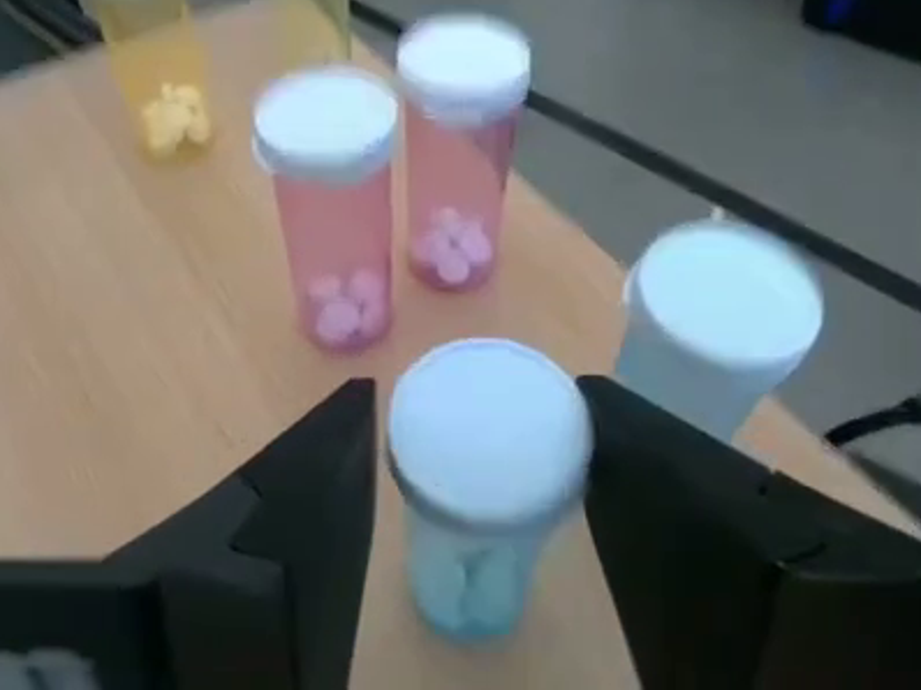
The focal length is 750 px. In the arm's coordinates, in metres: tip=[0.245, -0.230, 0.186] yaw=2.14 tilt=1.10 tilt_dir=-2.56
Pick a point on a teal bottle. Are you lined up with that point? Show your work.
Teal bottle: at (489, 464)
Where the gripper would land if it went straight down: (473, 405)
Error right in the image ≈ 0.001 m
Error up in the image ≈ -0.015 m
Image right, in the arm's axes = (cos(yaw), sin(yaw)) = (cos(2.14), sin(2.14)) = (-0.539, 0.842)
Image up, in the arm's axes = (-sin(yaw), cos(yaw)) = (-0.842, -0.539)
Move = error right · image right + error up · image up = 0.001 · (-0.539, 0.842) + (-0.015) · (-0.842, -0.539) = (0.012, 0.009) m
Goal = tip + move = (0.245, -0.230) + (0.012, 0.009) = (0.257, -0.221) m
Distance to move = √(0.012² + 0.009²) = 0.015 m
Lined up (within 0.02 m)? 0.015 < 0.02, so yes
